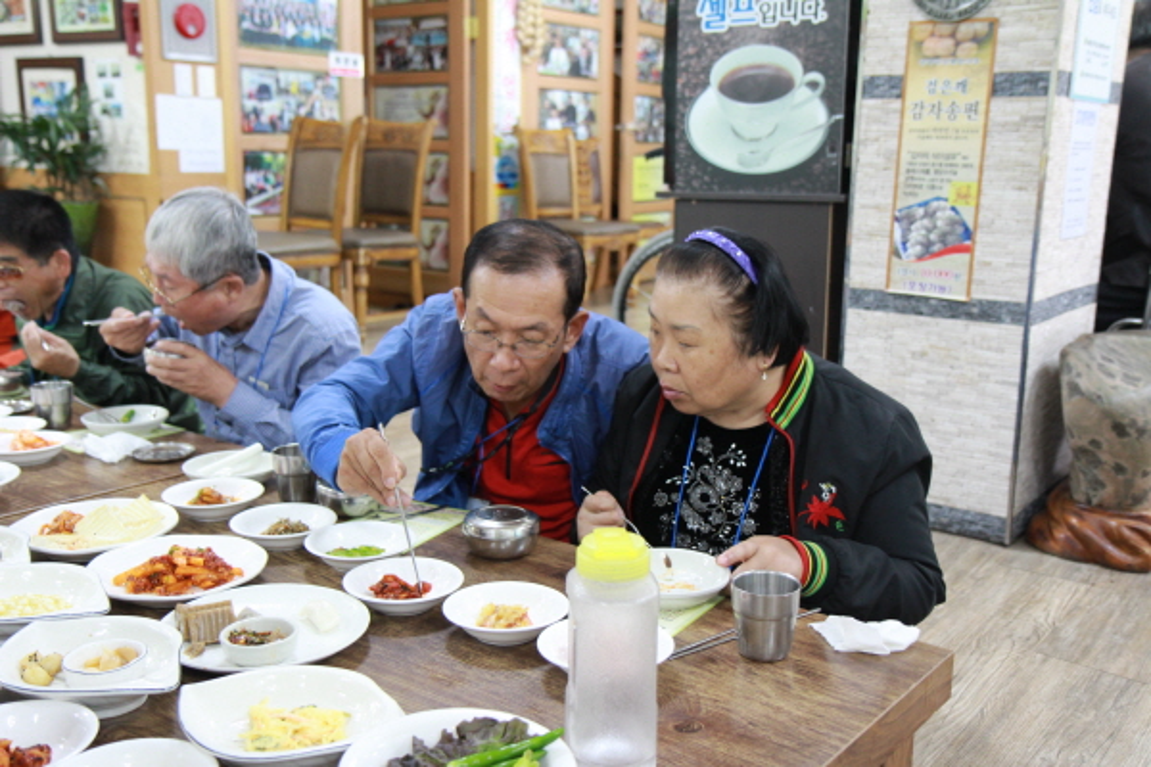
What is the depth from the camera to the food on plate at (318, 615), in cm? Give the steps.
Edges: (301, 616), (339, 617)
True size across the view ~ 4.8 cm
Apparent size = sqrt((339 - 301)**2 + (617 - 616)**2) = 38 px
Focal length ~ 1010 px
Distance from the camera = focal length * true size / apparent size = 1010 * 4.8 / 38 = 127.6 cm
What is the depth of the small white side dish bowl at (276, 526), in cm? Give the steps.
Edges: (228, 522), (335, 522)
True size across the view ~ 17.5 cm
Apparent size = 335 - 228 = 107 px
Distance from the camera = focal length * true size / apparent size = 1010 * 17.5 / 107 = 165.2 cm
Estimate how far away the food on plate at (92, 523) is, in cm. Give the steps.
Edges: (36, 538), (164, 513)
True size across the view ~ 20.7 cm
Apparent size = sqrt((164 - 36)**2 + (538 - 513)**2) = 130 px
Distance from the camera = focal length * true size / apparent size = 1010 * 20.7 / 130 = 160.8 cm
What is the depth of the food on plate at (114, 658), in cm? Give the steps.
Edges: (82, 664), (140, 655)
True size across the view ~ 6.5 cm
Apparent size = sqrt((140 - 82)**2 + (664 - 655)**2) = 59 px
Distance from the camera = focal length * true size / apparent size = 1010 * 6.5 / 59 = 111.3 cm
